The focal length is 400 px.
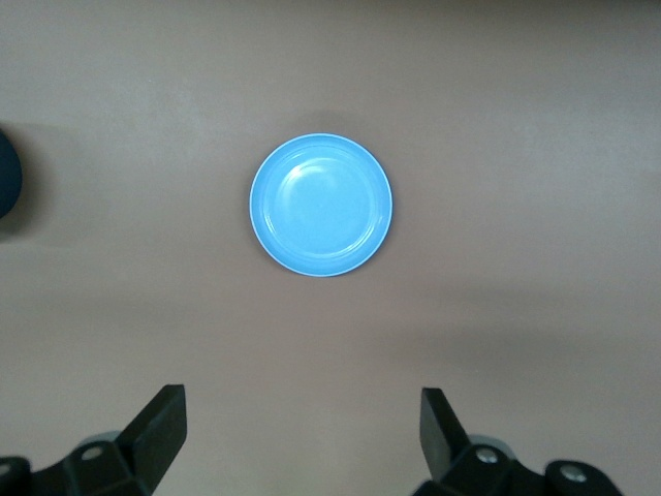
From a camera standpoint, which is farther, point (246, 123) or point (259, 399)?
point (259, 399)

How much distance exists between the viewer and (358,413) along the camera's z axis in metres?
0.628

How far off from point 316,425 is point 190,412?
20.1 cm

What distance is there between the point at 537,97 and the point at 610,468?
1.935ft

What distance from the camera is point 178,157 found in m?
0.577

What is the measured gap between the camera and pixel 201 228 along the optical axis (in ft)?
1.941

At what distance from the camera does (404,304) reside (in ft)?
1.975

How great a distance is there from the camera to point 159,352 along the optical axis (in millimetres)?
620

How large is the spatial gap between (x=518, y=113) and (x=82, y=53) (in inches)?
24.48

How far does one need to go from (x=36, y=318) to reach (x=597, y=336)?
86.6 centimetres

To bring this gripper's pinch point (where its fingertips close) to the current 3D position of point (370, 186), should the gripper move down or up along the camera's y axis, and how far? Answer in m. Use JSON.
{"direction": "up", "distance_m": 0.149}

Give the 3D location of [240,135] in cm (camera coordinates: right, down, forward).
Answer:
(-13.3, -16.3, 57.1)

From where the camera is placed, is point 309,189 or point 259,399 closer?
point 309,189

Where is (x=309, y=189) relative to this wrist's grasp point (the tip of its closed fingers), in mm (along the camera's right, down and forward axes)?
(-23, -145, 405)

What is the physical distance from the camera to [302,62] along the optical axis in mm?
555

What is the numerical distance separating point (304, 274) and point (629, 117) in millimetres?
514

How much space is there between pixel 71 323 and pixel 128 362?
10.5 centimetres

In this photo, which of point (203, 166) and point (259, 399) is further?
point (259, 399)

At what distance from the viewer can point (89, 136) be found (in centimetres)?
57.5

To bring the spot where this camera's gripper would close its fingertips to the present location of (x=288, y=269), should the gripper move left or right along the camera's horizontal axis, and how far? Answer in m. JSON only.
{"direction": "left", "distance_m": 0.055}

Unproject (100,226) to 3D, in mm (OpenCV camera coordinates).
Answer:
(-348, -34, 594)

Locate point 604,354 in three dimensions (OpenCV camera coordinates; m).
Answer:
(0.417, 0.162, 0.609)

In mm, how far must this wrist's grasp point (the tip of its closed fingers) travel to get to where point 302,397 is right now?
495

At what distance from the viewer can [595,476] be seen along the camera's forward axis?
0.304 ft

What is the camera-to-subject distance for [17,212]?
59.3 centimetres
